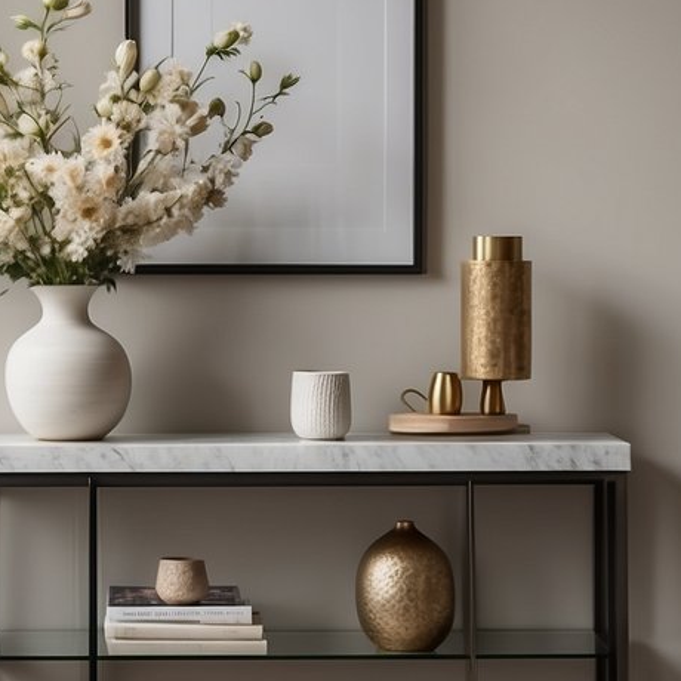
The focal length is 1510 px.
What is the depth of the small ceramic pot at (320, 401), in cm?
285.5
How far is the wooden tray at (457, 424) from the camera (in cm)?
289.8
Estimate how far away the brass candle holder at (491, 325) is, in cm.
293.2
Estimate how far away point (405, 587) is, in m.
2.848
